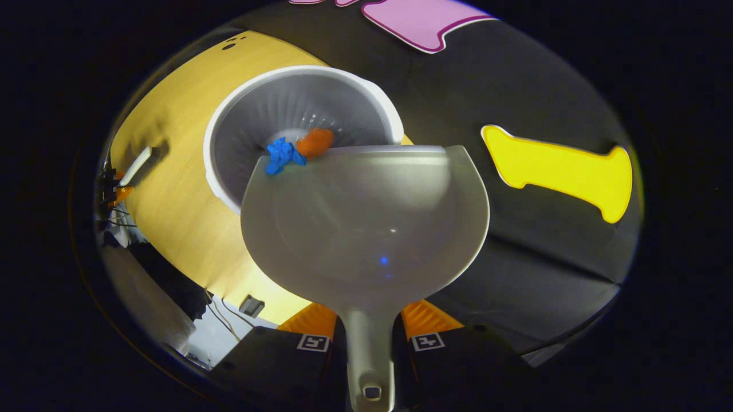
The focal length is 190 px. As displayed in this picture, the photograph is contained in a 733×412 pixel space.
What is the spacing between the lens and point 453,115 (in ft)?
0.830

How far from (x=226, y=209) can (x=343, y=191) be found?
1.112 feet

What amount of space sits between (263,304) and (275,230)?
1.304 feet

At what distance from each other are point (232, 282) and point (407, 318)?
0.466m

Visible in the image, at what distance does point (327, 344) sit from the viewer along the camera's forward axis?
0.203ft

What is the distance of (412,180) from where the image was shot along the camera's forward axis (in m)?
0.170

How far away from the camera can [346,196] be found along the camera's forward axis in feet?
0.576

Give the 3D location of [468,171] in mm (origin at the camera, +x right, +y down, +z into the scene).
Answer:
(94, -41, 149)

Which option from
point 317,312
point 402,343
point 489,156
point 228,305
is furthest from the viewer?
point 228,305

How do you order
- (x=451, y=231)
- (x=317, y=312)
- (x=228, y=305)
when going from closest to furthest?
(x=317, y=312) < (x=451, y=231) < (x=228, y=305)

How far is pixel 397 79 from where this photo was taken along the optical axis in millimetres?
258

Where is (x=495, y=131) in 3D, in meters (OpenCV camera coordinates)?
(0.201, -0.142, 0.211)

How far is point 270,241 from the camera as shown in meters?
0.142

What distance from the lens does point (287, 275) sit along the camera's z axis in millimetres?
124

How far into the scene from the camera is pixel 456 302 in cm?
49.8

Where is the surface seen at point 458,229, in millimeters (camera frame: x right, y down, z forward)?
(81, 19, 149)

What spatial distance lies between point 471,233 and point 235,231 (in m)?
0.447

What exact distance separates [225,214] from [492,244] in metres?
0.722

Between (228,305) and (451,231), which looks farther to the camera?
(228,305)

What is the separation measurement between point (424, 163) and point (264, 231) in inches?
6.49

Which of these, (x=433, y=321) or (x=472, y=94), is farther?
(x=472, y=94)

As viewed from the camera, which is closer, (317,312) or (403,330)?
(403,330)

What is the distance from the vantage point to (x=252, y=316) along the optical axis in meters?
0.348
